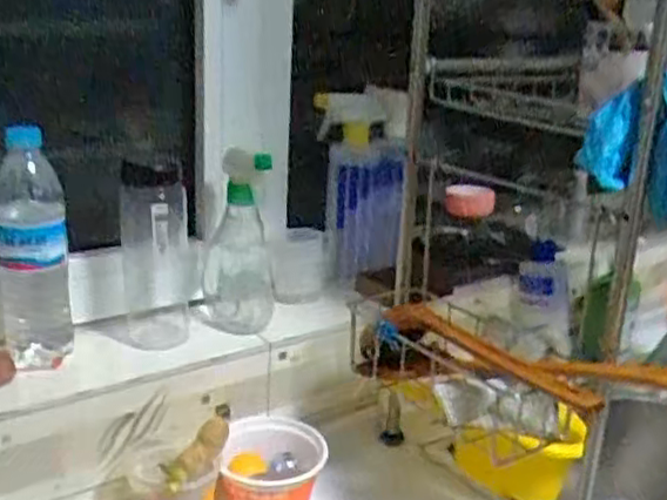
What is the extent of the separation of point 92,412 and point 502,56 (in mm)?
534

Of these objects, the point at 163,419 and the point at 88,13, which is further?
the point at 163,419

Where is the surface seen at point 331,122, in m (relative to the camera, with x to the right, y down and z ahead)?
(-0.002, -0.153, 0.935)

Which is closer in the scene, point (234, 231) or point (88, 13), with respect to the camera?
point (88, 13)

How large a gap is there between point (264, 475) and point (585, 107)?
45.1cm

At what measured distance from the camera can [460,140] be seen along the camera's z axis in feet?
2.959

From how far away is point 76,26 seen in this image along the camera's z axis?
0.524m

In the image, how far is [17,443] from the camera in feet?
2.280

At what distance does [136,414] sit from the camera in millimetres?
758

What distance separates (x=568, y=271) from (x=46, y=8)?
75.9cm

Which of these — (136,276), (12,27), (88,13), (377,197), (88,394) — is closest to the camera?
(88,13)

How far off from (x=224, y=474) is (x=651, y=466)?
68.7 centimetres

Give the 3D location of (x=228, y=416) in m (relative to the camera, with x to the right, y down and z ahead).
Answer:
(-0.113, 0.178, 0.836)

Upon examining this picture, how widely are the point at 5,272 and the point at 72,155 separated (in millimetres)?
134

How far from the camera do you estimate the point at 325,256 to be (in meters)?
0.937

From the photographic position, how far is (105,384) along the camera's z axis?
0.763 m

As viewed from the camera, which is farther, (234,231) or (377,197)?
(377,197)

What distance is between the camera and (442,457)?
94.0 centimetres

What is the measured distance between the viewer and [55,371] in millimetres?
758

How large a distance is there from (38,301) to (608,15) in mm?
600

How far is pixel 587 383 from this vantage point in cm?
60.8

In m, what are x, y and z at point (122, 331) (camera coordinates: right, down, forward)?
(-0.229, 0.089, 0.845)

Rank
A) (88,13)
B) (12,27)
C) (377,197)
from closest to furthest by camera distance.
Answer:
(88,13) < (12,27) < (377,197)
